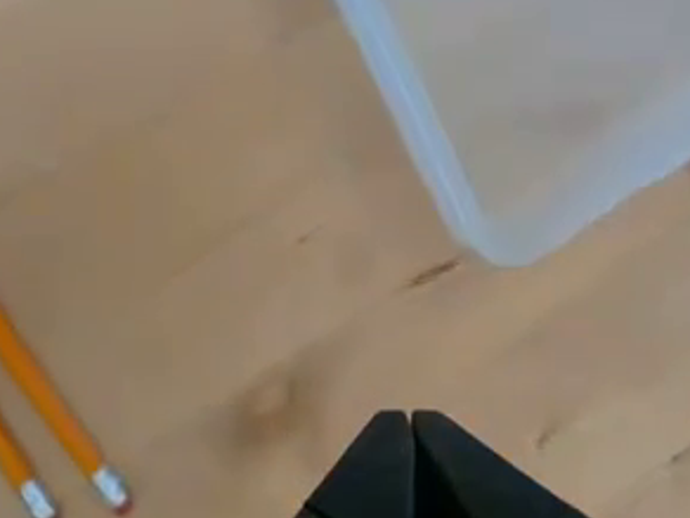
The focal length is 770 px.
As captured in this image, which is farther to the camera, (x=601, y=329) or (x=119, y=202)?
(x=601, y=329)

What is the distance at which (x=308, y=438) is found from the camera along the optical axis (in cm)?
28.0

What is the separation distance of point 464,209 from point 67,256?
0.143 metres

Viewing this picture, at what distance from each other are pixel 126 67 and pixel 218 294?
0.079 m

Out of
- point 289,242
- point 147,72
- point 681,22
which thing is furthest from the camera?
point 681,22

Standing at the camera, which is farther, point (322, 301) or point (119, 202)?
point (322, 301)

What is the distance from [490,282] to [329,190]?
7.5 cm

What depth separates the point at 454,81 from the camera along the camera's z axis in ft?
0.931

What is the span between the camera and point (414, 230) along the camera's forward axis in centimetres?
28.6

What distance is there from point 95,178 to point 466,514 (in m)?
0.204

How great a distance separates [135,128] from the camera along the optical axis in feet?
0.815

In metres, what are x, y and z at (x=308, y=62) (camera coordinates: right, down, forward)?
(-0.013, -0.066, 0.266)

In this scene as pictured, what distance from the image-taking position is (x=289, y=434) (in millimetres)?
277

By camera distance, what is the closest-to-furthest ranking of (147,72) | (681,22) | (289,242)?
(147,72) → (289,242) → (681,22)

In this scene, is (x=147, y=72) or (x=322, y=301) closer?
(x=147, y=72)

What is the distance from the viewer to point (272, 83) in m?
0.262

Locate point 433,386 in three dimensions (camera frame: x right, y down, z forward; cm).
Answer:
(3.4, 5.0, 29.5)

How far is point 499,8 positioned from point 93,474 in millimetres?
218

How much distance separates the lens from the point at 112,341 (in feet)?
0.826

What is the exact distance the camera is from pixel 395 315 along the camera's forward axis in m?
0.287

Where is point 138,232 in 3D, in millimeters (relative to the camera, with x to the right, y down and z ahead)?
(-68, -8, 252)

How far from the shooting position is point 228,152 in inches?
10.20
